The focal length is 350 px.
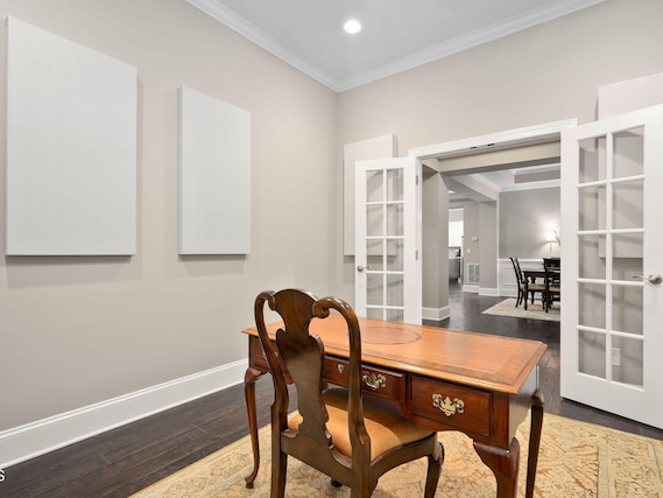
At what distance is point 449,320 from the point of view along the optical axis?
579 centimetres

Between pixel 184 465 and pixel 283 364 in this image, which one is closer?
pixel 283 364

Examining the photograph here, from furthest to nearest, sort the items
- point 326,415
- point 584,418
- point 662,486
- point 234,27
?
1. point 234,27
2. point 584,418
3. point 662,486
4. point 326,415

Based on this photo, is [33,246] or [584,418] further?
[584,418]

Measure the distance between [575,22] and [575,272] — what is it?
6.52 ft

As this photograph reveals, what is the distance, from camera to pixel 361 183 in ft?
12.4

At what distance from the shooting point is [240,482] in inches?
67.8

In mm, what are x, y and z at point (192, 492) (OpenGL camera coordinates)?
(-636, -1121, -1641)

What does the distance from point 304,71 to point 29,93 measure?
8.21ft

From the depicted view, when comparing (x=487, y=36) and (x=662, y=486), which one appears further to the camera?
(x=487, y=36)

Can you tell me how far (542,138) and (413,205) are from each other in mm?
1231

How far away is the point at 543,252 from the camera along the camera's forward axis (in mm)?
8565

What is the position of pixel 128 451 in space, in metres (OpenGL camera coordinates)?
(-1.13, -1.13, -2.00)

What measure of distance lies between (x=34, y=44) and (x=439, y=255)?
5377 millimetres

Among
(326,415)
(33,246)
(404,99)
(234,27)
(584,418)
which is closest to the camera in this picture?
(326,415)

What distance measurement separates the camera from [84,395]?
2.19 meters

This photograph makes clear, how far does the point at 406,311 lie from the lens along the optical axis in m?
3.54

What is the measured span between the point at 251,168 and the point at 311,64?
4.72 feet

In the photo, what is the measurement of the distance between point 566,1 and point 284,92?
2.51 m

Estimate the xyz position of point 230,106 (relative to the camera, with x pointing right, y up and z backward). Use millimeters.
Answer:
(-852, 1199, -3000)

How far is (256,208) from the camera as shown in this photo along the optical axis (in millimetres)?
3303

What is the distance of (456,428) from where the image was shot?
1.08 meters

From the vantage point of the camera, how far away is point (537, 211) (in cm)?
861
